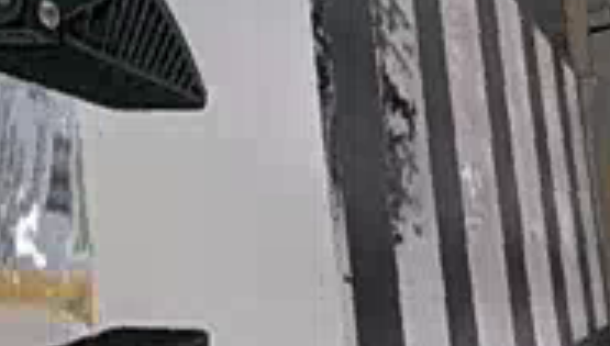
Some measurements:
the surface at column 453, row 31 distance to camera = 335 cm
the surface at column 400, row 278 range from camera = 244 cm
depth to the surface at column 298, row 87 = 59 cm
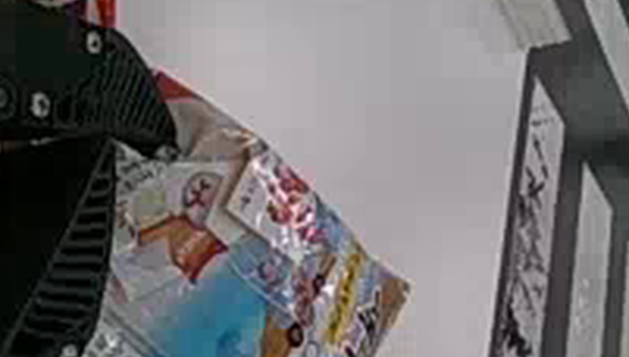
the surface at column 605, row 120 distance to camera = 369 cm
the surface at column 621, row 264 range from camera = 379 cm
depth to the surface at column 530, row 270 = 263 cm
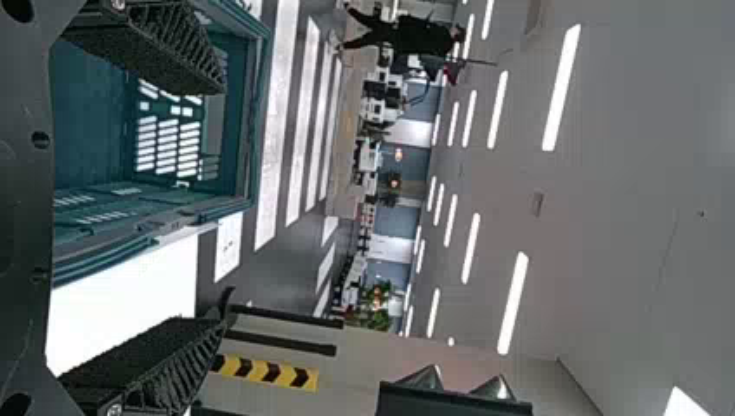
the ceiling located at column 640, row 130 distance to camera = 255 cm
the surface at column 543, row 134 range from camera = 423 cm
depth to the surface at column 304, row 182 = 482 cm
